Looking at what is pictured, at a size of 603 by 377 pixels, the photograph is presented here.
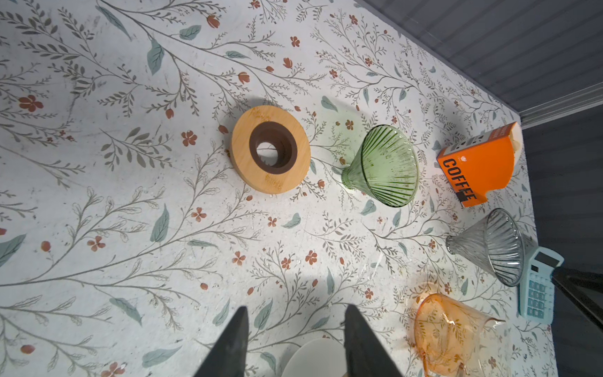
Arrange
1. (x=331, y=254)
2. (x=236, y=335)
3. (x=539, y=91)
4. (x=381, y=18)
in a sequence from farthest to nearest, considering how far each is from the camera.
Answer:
(x=539, y=91), (x=381, y=18), (x=331, y=254), (x=236, y=335)

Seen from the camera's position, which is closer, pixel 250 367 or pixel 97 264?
pixel 97 264

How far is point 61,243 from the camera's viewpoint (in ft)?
0.640

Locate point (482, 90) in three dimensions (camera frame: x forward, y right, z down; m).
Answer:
(0.612, 0.466, -0.237)

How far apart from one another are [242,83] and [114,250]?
0.220 m

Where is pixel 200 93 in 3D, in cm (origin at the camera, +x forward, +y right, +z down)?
(27.0, -11.8, -10.3)

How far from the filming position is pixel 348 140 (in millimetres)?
367

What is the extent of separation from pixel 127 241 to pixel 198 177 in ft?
0.281

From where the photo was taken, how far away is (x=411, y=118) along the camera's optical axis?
17.79 inches

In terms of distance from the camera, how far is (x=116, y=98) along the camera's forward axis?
231 millimetres

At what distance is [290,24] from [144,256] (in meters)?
0.346

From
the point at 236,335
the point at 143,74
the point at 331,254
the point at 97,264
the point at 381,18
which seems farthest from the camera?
the point at 381,18

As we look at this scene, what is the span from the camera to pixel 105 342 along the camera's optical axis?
19.8 cm

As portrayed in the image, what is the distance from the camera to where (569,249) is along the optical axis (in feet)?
2.021

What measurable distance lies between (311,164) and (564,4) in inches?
22.50

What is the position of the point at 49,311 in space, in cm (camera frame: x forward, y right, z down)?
(18.6, -20.3, 9.2)

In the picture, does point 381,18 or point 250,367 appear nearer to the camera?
point 250,367

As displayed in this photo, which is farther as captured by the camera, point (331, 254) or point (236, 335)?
point (331, 254)

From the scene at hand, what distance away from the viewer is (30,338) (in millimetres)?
178

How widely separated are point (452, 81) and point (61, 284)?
723 millimetres

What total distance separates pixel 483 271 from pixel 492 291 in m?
0.042

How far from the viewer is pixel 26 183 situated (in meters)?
0.190

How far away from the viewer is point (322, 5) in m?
0.390
